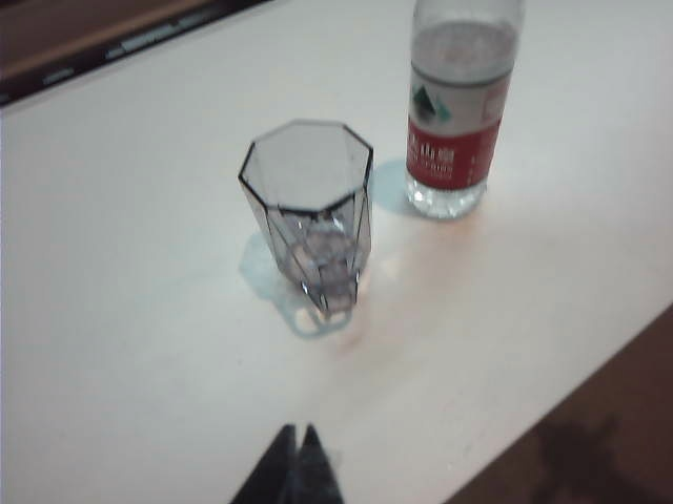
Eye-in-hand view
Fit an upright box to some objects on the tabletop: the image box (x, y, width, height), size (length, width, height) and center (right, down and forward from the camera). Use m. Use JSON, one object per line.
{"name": "clear drinking glass", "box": [239, 120, 134, 195], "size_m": [0.078, 0.077, 0.101], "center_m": [-0.012, -0.021, 0.318]}

